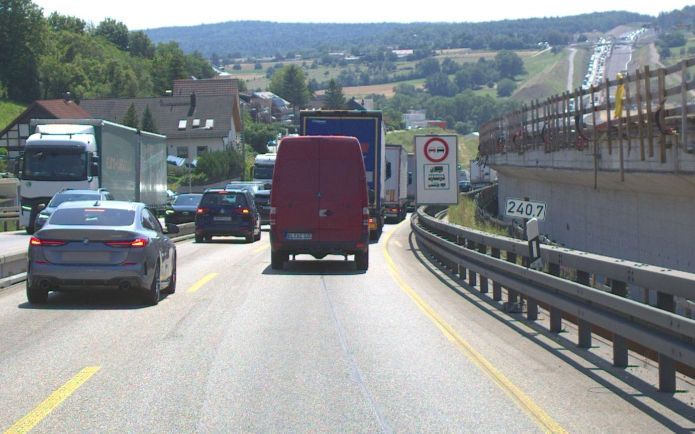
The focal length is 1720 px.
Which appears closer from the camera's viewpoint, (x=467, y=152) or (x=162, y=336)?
(x=162, y=336)

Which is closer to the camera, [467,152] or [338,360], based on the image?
[338,360]

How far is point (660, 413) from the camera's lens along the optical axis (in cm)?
1243

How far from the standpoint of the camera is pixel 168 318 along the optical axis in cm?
2088

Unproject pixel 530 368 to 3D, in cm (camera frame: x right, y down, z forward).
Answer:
(163, 135, 1541)

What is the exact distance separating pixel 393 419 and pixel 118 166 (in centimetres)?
5150

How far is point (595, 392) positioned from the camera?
44.8 ft

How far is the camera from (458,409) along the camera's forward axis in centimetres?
1244

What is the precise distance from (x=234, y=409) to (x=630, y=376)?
409 cm

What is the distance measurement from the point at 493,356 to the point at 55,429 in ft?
20.6

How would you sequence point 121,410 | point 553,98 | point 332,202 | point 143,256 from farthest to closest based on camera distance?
point 553,98
point 332,202
point 143,256
point 121,410

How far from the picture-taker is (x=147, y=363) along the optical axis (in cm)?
1539

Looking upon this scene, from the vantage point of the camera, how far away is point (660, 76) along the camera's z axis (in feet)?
121

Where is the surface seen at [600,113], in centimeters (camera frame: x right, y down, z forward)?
(688, -281, 4702)

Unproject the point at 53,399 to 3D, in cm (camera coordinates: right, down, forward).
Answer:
(-220, 136, 1286)

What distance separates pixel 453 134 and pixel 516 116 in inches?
1078

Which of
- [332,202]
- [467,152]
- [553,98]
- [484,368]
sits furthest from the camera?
[553,98]

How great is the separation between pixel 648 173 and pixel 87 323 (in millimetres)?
23336

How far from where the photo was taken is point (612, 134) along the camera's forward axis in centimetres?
4490

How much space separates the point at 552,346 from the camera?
1766 centimetres

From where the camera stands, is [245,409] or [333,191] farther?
[333,191]

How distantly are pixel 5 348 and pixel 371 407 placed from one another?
5481 millimetres

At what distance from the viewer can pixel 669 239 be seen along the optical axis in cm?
4346
